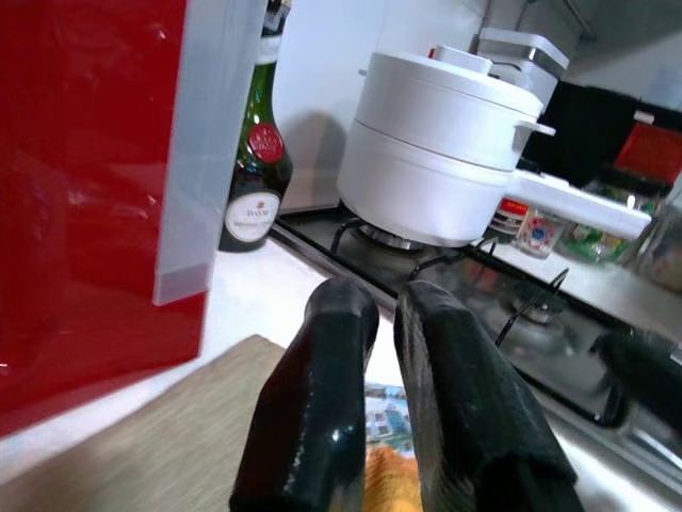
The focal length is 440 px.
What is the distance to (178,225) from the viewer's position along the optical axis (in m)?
0.218

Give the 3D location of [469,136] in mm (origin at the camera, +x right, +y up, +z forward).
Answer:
(122, 118, 414)

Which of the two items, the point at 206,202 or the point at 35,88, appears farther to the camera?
the point at 206,202

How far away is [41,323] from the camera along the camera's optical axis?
0.186 m

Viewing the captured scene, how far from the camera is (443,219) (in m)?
0.452

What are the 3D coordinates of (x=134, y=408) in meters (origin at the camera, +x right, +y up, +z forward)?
(-0.113, -0.082, 0.236)

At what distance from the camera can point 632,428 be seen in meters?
0.315

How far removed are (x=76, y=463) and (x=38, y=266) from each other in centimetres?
9.6

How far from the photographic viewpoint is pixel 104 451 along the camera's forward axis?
0.209m

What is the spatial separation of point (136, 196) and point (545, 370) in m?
0.341

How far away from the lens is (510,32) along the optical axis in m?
0.792

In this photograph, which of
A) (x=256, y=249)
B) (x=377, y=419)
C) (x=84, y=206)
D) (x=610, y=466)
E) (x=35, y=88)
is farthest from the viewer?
(x=256, y=249)

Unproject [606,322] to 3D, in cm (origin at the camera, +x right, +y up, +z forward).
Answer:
(31.3, -7.6, 50.7)

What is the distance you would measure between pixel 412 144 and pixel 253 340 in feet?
0.801

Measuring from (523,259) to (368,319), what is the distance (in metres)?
0.657

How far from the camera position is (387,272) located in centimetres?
46.4

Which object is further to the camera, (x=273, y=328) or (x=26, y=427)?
(x=273, y=328)

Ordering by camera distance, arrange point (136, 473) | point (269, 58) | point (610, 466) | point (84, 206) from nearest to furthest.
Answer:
point (84, 206), point (136, 473), point (610, 466), point (269, 58)

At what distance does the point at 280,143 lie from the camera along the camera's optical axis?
0.417m

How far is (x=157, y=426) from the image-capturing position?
9.05 inches

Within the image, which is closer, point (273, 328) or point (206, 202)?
point (206, 202)

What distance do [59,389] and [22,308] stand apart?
0.174 ft

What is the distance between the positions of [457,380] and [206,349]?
0.854ft
